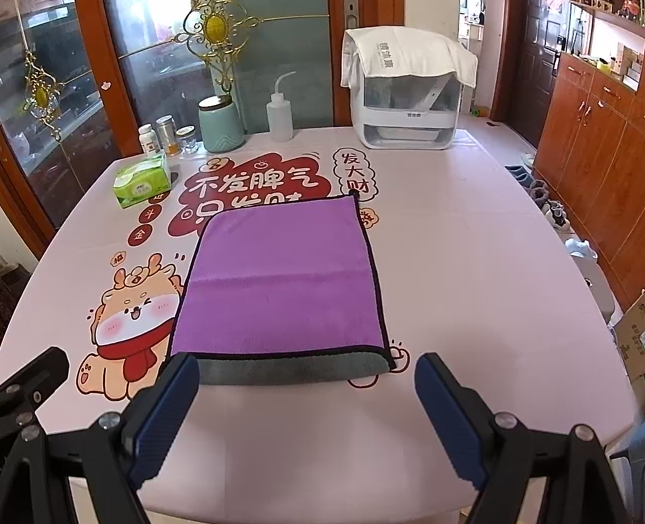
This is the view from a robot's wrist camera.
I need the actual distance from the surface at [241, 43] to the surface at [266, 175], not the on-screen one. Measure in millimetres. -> Approximately 402 mm.
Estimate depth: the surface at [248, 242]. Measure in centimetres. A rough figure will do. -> Depth: 51 cm.
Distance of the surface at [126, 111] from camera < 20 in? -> Nope.
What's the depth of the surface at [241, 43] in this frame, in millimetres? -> I'd estimate 661 mm.
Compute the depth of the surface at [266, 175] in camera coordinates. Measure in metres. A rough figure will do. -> It's 0.67 m away.
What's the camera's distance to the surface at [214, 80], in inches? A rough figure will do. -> It's roughly 28 in from the lens.
